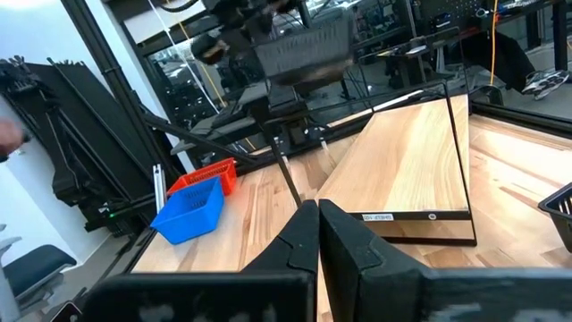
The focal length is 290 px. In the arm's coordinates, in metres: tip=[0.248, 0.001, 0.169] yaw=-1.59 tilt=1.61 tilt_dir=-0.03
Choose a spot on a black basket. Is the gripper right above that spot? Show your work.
Black basket: at (555, 205)
Going straight down, the gripper lands: below the picture
Offset right in the picture ≈ 0.174 m
Offset up in the picture ≈ 0.113 m
Picture right, in the arm's axes = (cos(yaw), sin(yaw)) = (cos(-1.59), sin(-1.59)) = (-0.019, -1.000)
Picture up, in the arm's axes = (-sin(yaw), cos(yaw)) = (1.000, -0.019)
Move = offset right * picture right + offset up * picture up = 0.174 * (-0.019, -1.000) + 0.113 * (1.000, -0.019) = (0.110, -0.176) m
Target = tip + move = (0.248, 0.001) + (0.110, -0.176) = (0.358, -0.175) m
Distance to move = sqrt(0.110^2 + (-0.176)^2) = 0.208 m
Lined up (within 0.02 m)? 0.208 >= 0.02, so no
